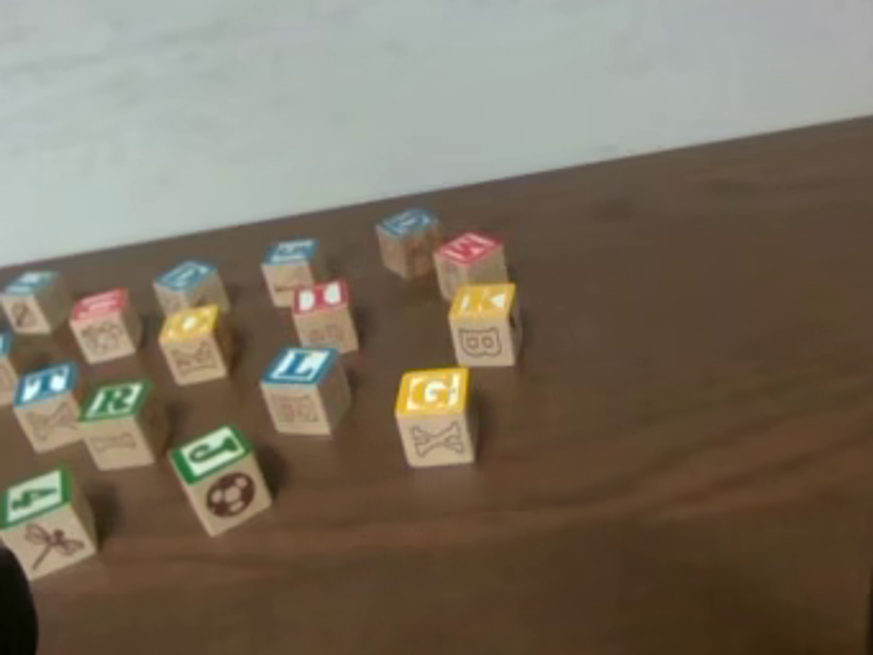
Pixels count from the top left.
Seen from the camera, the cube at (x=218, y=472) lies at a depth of 34.1 centimeters.
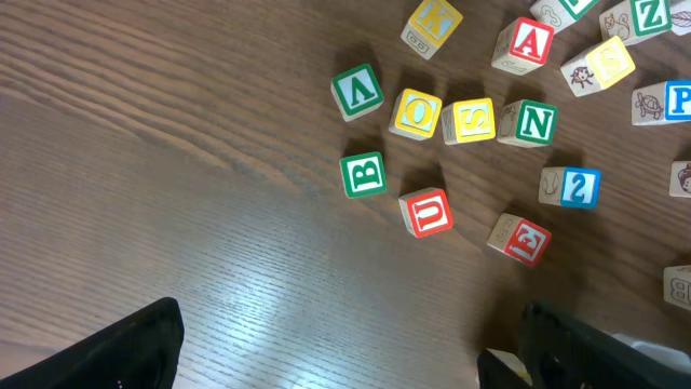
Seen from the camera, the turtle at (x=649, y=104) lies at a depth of 27.9 centimeters.
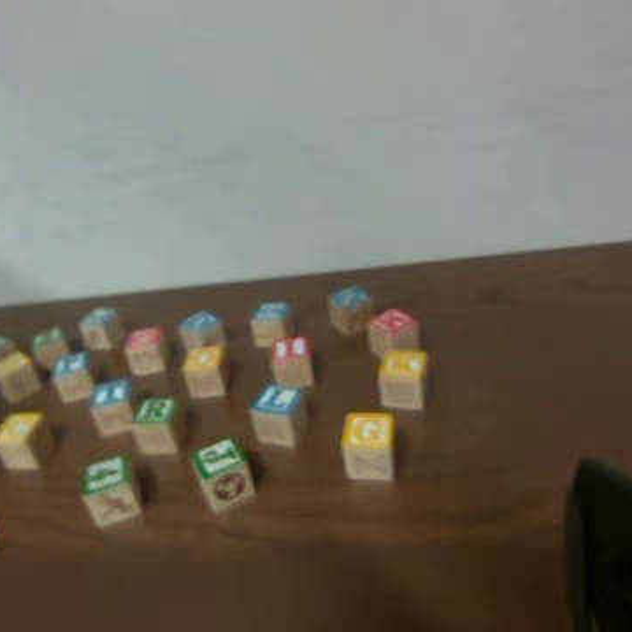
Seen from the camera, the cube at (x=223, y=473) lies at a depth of 35.6 centimeters.
